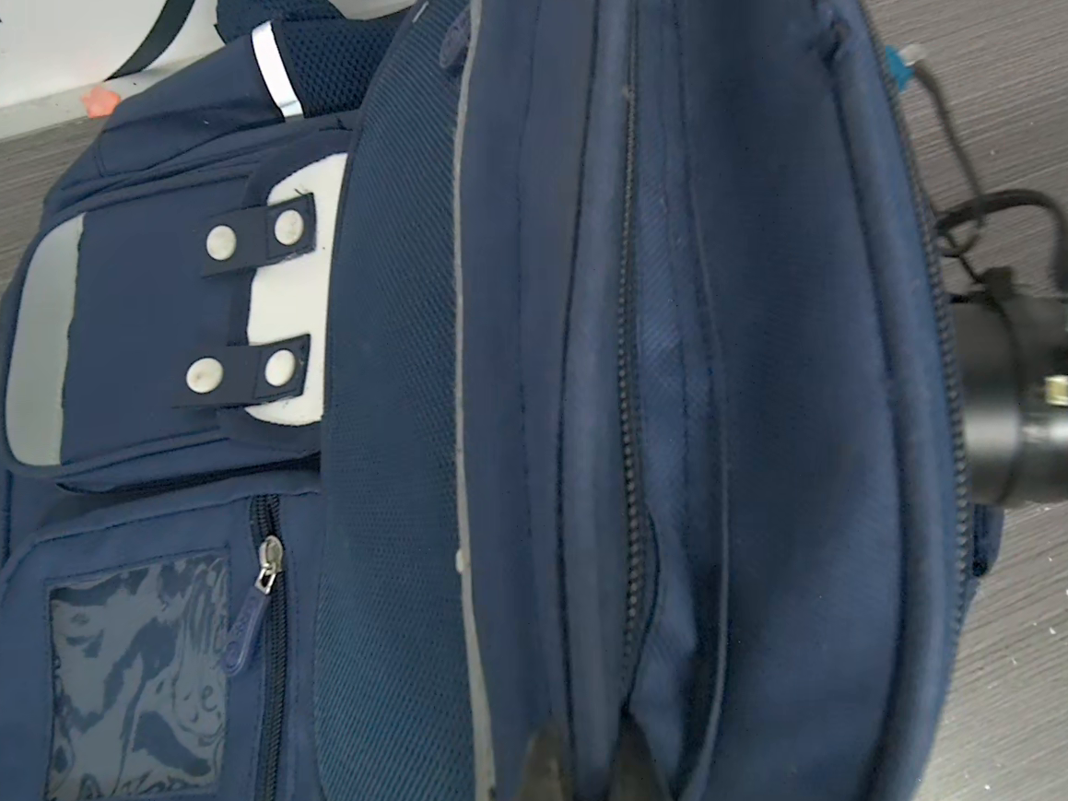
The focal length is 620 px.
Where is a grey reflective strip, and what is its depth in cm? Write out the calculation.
Position in the image: (48, 290)
Edges: (29, 465), (51, 230)
Size in pixels = √((51 - 29)² + (465 - 230)²) = 236 px
Physical size ≈ 11.1 cm
Distance from the camera = focal length · physical size / size in pixels = 620 · 11.1 / 236 = 29.2 cm
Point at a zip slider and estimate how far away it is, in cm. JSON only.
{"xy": [251, 617], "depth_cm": 25.1}
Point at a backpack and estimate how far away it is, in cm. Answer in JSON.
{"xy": [557, 432], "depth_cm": 8.6}
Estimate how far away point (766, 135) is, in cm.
10.3
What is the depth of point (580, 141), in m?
0.094
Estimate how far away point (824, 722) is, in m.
0.089
